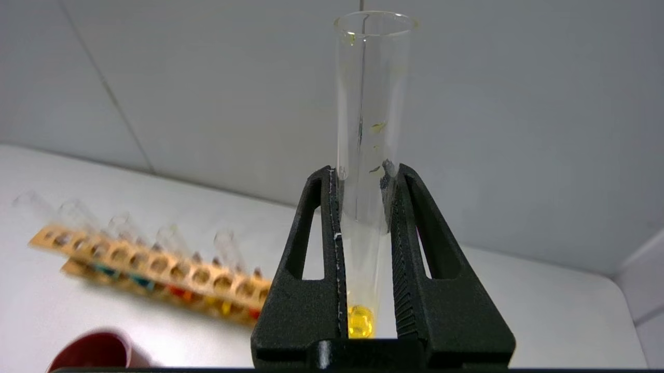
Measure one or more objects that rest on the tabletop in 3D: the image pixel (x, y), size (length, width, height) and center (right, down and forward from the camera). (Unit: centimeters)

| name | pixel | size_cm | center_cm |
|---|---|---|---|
| wooden test tube rack | [210, 289] | [33.0, 3.8, 8.9] | [-23.7, 12.5, 45.5] |

